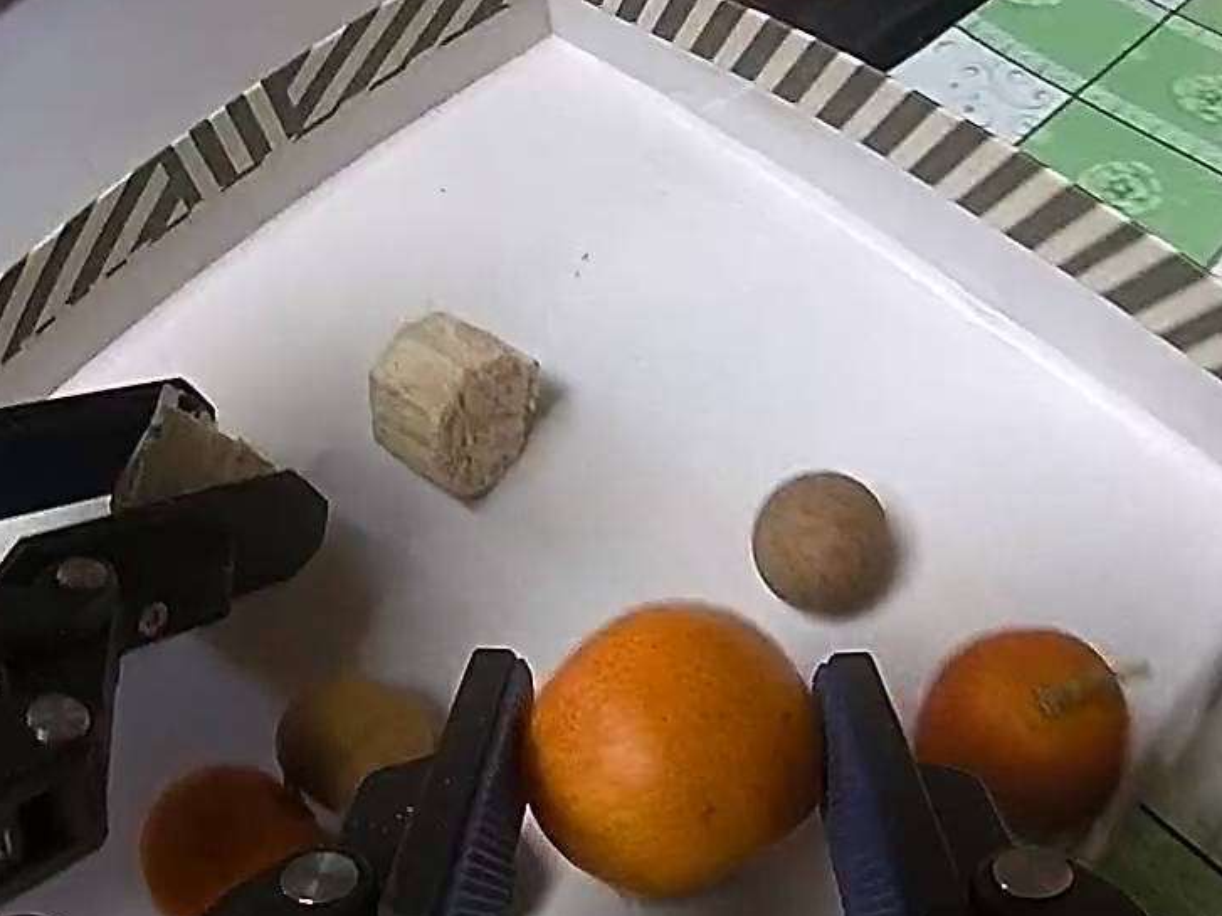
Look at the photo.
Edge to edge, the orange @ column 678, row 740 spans 3 centimeters.
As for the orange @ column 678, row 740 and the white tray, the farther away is the white tray.
